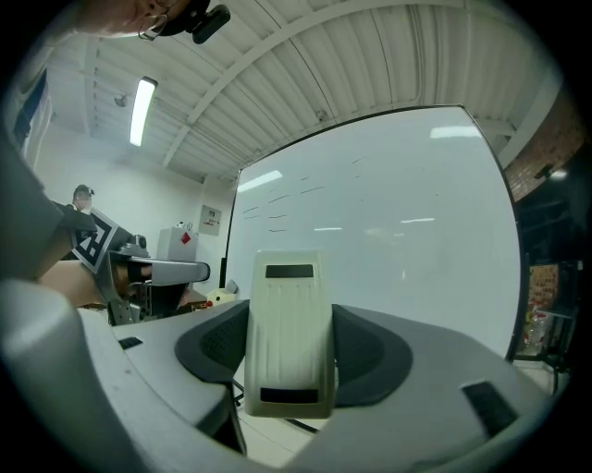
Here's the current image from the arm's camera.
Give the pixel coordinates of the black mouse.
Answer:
Can't see any black mouse.
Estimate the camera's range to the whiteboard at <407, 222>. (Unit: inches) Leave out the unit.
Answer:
12.9
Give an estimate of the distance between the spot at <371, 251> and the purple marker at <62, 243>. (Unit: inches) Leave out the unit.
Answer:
Not in this picture.
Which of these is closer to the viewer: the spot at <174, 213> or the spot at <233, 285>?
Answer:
spot at <233, 285>
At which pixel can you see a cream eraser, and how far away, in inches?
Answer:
<289, 332>, 3.1 in
